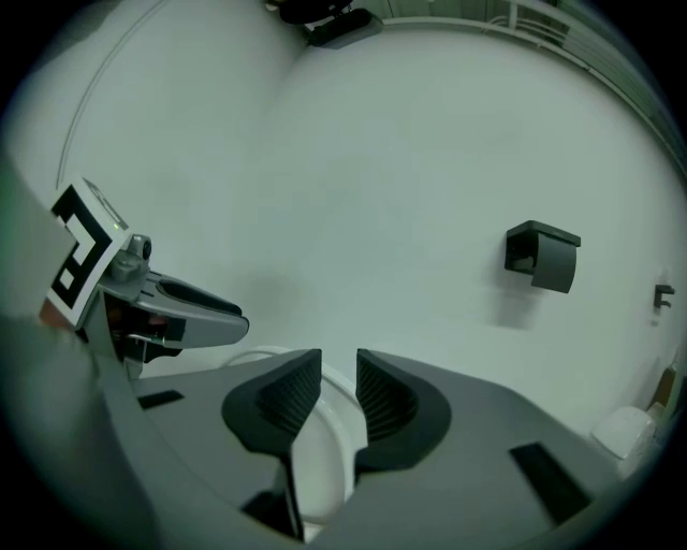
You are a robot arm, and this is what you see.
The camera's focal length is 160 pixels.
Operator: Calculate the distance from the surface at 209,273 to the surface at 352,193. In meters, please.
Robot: Between the surface at 209,273 and the surface at 352,193, the distance is 0.699 meters.
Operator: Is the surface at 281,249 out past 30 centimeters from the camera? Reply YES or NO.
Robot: YES
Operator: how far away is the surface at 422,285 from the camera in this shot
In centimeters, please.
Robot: Along the camera's viewing axis, the surface at 422,285 is 37.4 centimeters out.
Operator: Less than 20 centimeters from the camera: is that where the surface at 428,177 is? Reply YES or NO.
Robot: NO
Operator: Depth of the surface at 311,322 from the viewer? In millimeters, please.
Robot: The surface at 311,322 lies at roughly 485 millimeters from the camera.
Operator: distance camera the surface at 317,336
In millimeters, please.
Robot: The camera sees the surface at 317,336 at a depth of 477 millimeters.
